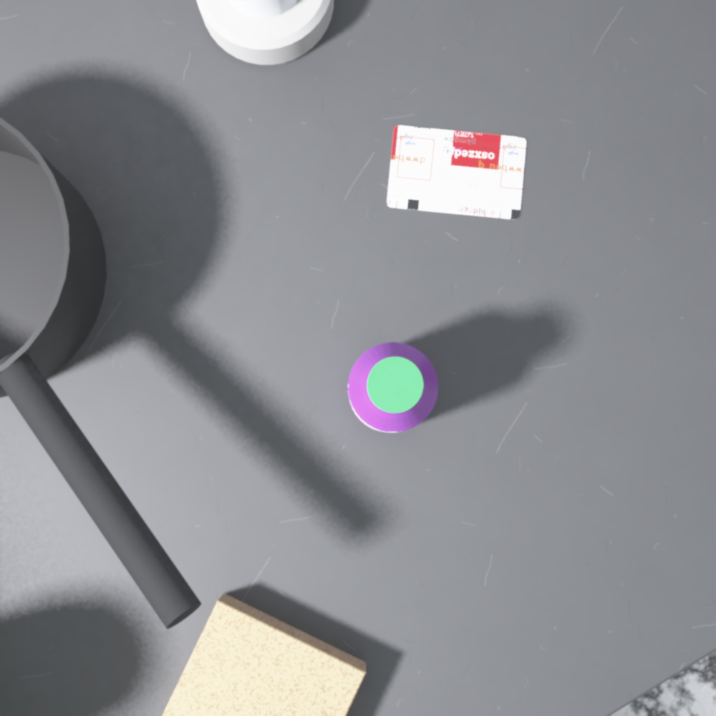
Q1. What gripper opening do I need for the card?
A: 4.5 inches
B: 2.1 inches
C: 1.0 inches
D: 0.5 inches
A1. B

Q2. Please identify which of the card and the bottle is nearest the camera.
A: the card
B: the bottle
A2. B

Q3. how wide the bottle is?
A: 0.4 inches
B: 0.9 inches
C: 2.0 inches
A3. C

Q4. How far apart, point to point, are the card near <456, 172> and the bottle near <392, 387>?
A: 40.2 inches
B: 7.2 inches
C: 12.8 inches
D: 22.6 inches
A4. B

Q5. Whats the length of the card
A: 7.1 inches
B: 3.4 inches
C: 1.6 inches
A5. B

